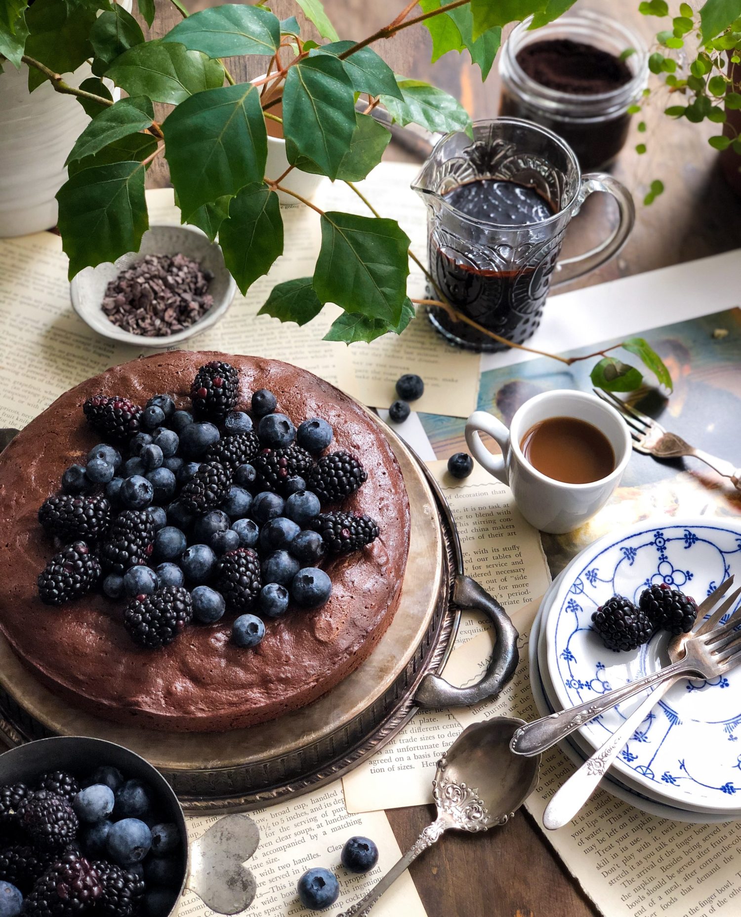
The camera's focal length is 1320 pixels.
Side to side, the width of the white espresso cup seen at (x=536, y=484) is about 7.0 cm.
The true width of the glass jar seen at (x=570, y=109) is 8.3 cm.
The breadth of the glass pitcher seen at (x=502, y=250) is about 12.6 cm.
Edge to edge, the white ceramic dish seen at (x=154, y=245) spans 8.8 cm.
